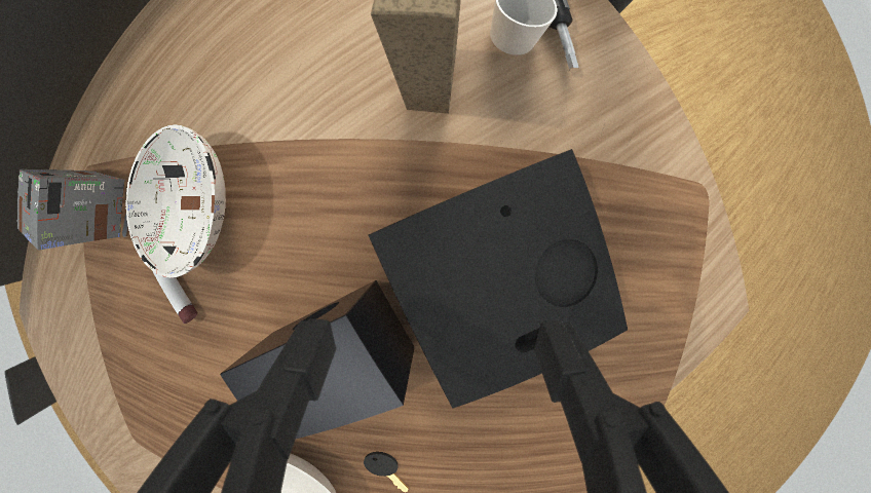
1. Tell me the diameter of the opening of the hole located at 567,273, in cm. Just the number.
3.5
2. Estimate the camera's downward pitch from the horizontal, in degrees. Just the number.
83
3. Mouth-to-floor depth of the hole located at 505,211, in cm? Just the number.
0.3
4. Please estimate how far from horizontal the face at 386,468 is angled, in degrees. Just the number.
0
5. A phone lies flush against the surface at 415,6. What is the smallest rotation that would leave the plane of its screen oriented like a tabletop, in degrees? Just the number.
2
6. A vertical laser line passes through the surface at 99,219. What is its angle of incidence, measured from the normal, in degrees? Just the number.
90
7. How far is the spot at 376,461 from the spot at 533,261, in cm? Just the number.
19.6
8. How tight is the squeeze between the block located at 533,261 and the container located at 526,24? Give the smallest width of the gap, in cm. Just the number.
6.9
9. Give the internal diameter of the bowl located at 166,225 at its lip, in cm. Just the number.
9.6
